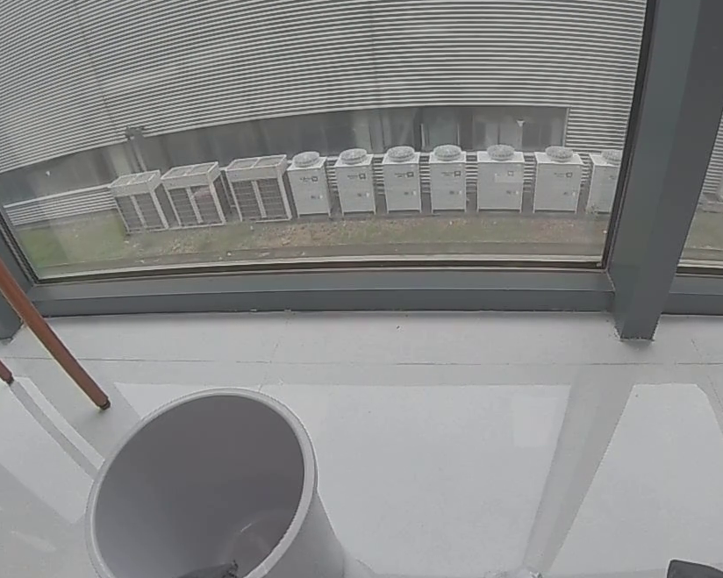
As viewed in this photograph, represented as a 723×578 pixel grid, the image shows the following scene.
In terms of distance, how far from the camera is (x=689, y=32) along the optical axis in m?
0.43

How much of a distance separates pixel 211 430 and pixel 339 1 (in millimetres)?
610

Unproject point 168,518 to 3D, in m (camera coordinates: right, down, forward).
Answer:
(-0.234, 0.256, 0.480)

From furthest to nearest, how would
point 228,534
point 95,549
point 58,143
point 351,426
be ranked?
point 58,143 → point 351,426 → point 228,534 → point 95,549

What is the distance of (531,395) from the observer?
66.3 cm

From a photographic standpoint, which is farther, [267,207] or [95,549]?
[267,207]

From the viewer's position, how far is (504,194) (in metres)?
0.77

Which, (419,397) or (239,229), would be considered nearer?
(419,397)

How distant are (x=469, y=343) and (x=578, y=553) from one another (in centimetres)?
40.1

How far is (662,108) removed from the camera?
0.52 meters

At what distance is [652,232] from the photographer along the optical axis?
0.58 m

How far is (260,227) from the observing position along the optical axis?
0.91 m

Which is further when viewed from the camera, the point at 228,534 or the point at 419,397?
the point at 419,397

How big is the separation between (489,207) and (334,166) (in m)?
0.28

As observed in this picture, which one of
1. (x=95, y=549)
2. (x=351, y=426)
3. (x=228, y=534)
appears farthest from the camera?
(x=351, y=426)

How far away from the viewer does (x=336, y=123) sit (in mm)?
755

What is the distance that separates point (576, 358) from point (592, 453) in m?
0.19

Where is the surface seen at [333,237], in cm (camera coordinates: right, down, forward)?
(-5.5, -10.0, 89.7)

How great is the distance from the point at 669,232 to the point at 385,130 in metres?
0.48

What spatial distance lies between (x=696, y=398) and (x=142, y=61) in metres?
1.08

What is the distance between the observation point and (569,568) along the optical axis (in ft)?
1.45

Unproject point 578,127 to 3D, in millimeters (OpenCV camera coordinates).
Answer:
(339, -271, 670)

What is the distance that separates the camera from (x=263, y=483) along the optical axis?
0.53 meters
